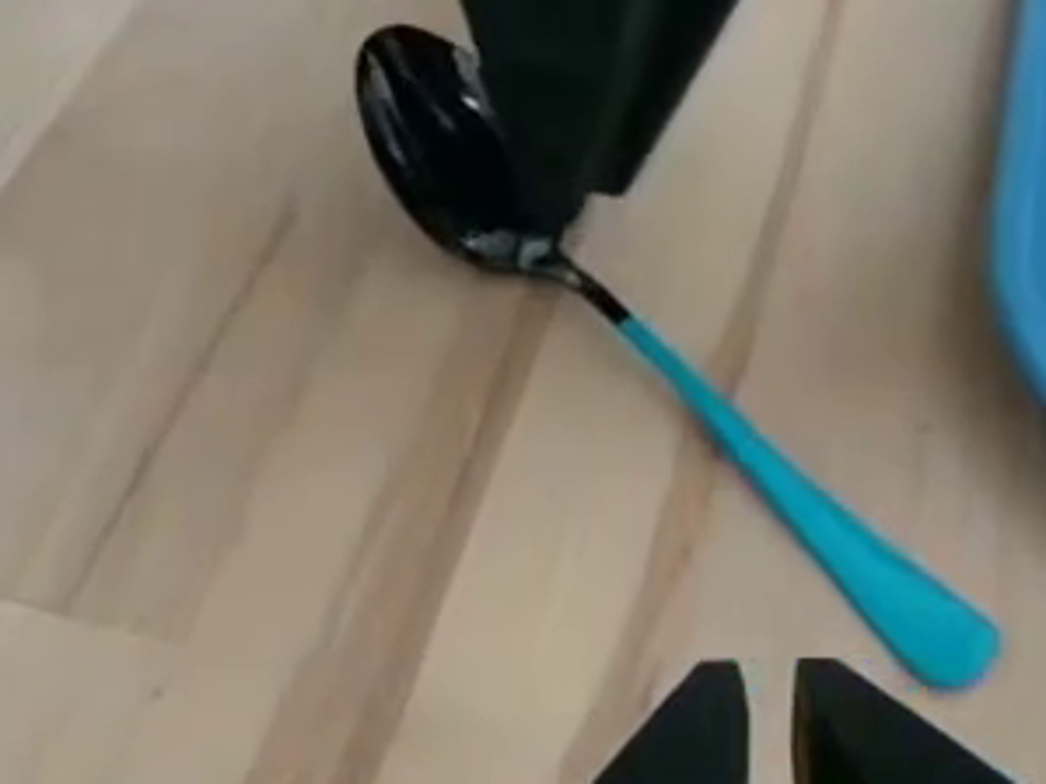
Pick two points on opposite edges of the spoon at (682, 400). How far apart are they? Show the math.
Physical size ≈ 18.8 cm
Endpoints: (361, 51), (946, 687)
Size in pixels = √((946 - 361)² + (687 - 51)²) = 864 px
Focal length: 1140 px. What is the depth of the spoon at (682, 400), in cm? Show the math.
Depth = focal length · physical size / size in pixels = 1140 · 18.8 / 864 = 24.8 cm
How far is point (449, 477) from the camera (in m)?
0.24
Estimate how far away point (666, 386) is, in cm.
25.4
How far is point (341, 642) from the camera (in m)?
0.22
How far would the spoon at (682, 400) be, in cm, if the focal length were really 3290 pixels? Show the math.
Depth = focal length · physical size / size in pixels = 3290 · 18.8 / 864 = 71.6 cm
